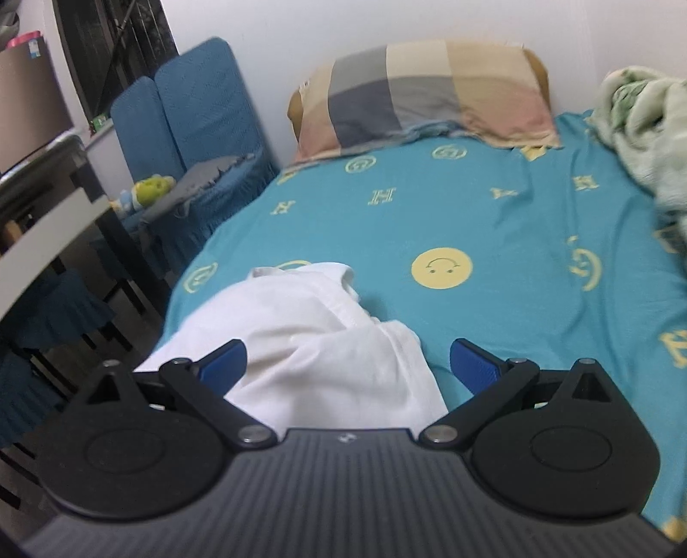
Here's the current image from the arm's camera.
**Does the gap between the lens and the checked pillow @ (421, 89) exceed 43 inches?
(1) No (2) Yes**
(1) No

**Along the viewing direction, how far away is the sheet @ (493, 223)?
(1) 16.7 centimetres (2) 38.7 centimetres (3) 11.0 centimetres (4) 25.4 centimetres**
(2) 38.7 centimetres

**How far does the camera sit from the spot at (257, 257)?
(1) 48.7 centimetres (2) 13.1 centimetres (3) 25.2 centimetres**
(1) 48.7 centimetres

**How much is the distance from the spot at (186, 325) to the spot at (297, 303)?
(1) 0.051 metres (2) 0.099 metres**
(2) 0.099 metres

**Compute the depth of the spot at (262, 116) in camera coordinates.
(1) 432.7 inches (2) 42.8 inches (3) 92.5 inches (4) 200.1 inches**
(2) 42.8 inches

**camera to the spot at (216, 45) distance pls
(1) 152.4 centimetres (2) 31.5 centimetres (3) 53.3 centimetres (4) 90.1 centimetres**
(4) 90.1 centimetres

